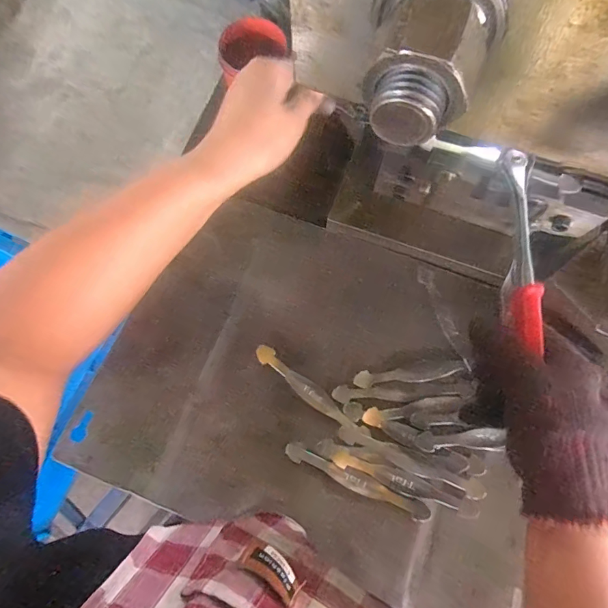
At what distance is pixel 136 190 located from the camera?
272mm

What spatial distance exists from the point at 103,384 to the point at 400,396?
1.005ft

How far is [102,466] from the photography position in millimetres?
390

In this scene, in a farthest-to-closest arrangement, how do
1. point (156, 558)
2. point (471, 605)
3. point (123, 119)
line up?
point (123, 119) → point (471, 605) → point (156, 558)

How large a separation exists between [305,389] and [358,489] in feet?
0.352

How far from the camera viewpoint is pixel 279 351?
1.440ft

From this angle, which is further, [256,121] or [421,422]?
[421,422]

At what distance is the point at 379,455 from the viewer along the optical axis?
1.333ft

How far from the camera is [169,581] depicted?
245mm

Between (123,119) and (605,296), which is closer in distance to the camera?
(605,296)

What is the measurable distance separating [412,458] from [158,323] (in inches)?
11.69

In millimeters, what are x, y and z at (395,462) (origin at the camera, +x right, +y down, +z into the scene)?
(90, 155, 405)

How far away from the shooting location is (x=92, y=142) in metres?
1.491

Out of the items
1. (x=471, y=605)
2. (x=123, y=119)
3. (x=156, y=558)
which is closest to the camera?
(x=156, y=558)

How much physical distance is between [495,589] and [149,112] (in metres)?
1.832

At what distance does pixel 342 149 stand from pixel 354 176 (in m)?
0.031

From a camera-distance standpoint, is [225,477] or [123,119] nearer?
[225,477]

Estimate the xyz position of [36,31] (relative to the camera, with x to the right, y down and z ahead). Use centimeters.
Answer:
(-93.6, -95.2, 144.2)

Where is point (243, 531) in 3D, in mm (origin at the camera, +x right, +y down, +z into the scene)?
(-44, 164, 298)

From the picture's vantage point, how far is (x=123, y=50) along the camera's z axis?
1480 mm

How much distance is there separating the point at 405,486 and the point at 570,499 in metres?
0.173

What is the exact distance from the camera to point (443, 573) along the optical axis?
377 millimetres

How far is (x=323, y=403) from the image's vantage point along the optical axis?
1.372 feet
